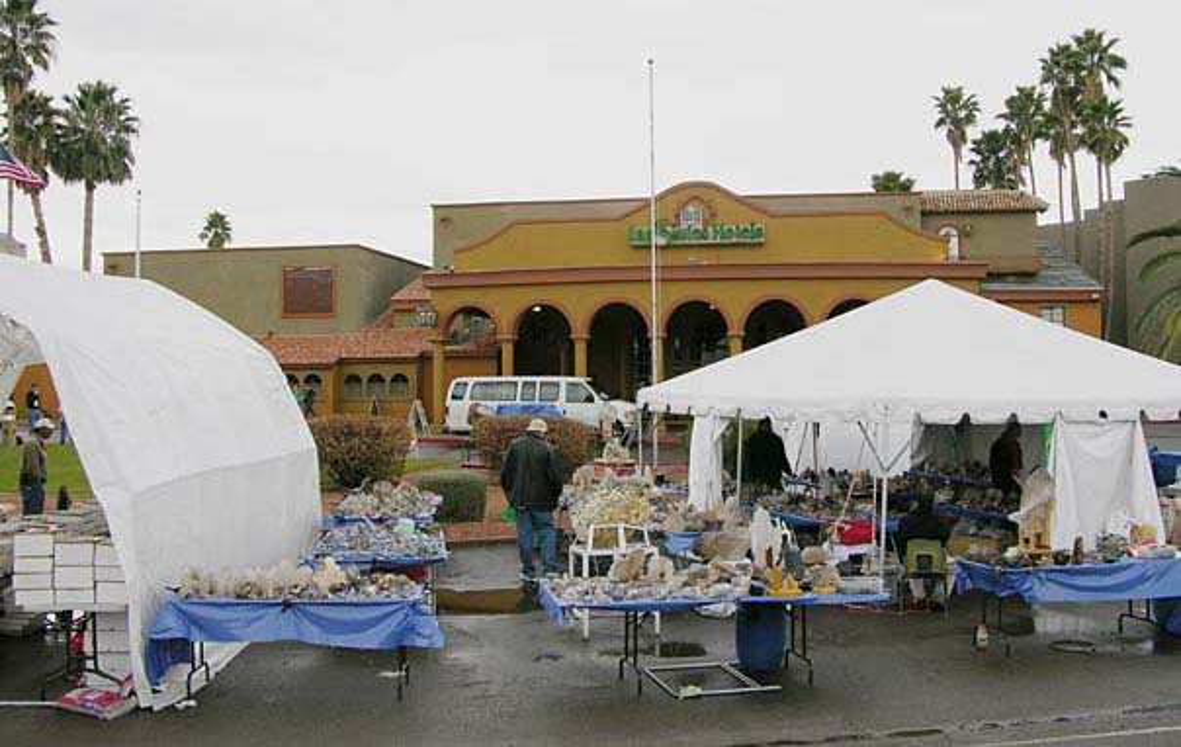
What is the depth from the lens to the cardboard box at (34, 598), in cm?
872.7
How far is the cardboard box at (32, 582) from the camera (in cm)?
873.4
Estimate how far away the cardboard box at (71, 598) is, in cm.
868.0
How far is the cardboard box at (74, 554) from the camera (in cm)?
866.4
